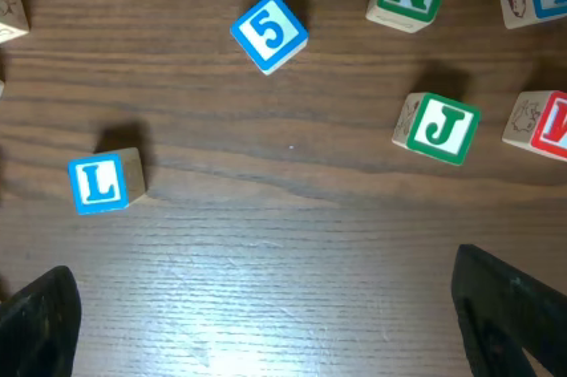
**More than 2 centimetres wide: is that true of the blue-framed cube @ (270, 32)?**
Yes.

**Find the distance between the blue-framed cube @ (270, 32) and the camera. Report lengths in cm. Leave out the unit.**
22

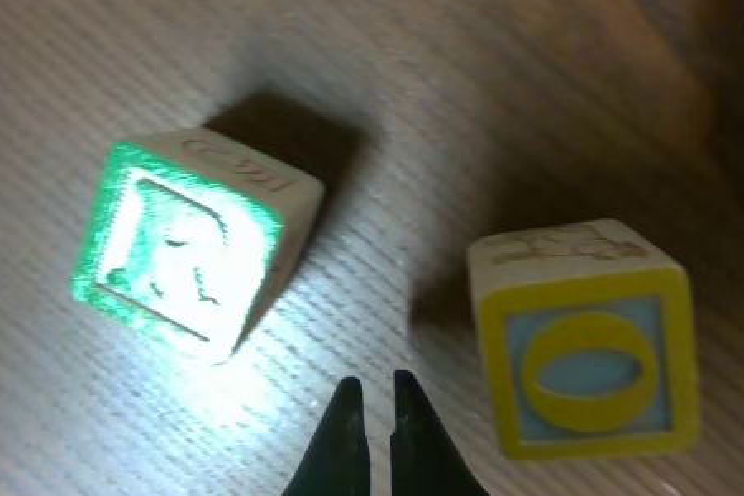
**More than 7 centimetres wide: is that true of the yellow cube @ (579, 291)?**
No.

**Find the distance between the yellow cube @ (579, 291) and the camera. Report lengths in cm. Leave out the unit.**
8

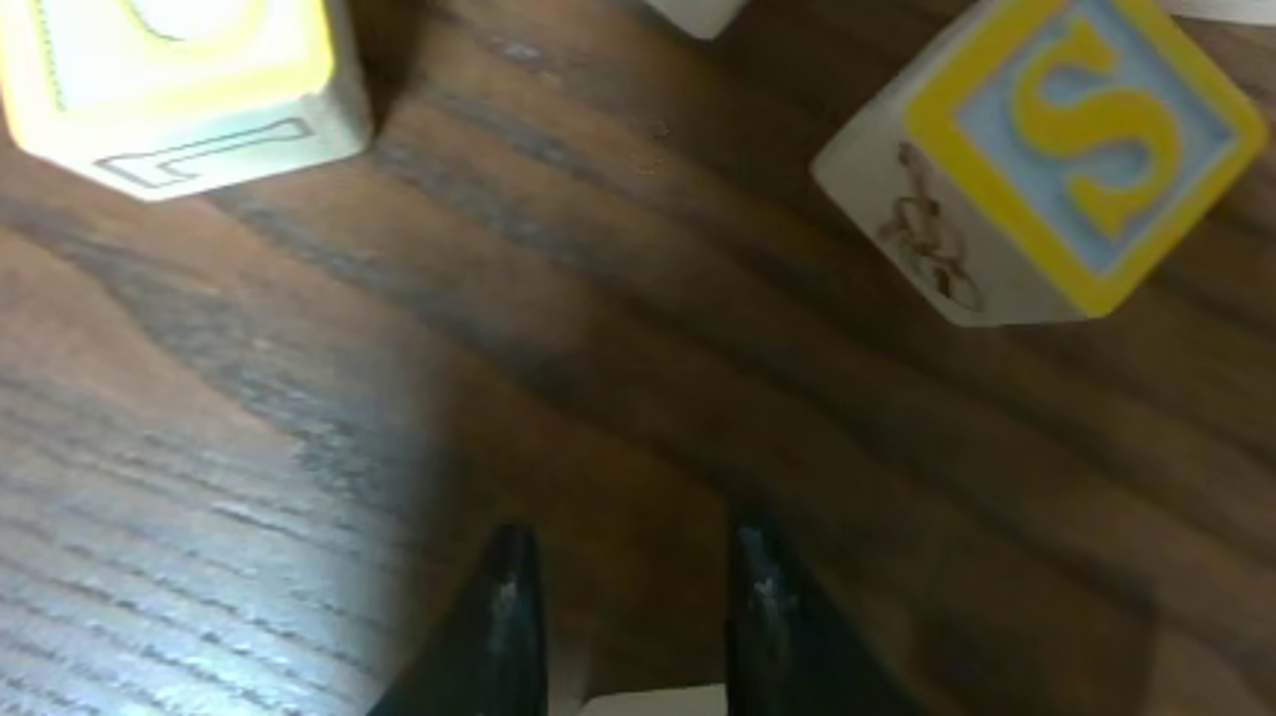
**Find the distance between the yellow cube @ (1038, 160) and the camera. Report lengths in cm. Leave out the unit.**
10

